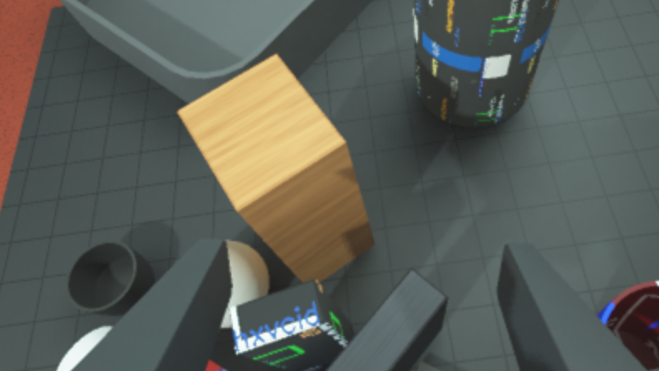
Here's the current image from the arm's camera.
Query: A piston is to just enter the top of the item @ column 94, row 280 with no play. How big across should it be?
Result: 3.2 cm.
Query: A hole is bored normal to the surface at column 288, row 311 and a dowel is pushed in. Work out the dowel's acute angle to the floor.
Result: 90 degrees.
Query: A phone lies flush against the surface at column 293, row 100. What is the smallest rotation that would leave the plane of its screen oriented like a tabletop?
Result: 0 degrees.
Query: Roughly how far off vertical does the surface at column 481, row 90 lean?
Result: 0 degrees.
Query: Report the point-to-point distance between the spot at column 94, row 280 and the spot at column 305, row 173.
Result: 16.4 cm.
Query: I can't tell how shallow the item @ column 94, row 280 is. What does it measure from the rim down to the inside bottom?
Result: 1.9 cm.
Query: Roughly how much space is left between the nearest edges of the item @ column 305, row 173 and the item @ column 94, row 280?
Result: 6.1 cm.
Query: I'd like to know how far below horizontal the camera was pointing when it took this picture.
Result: 63 degrees.
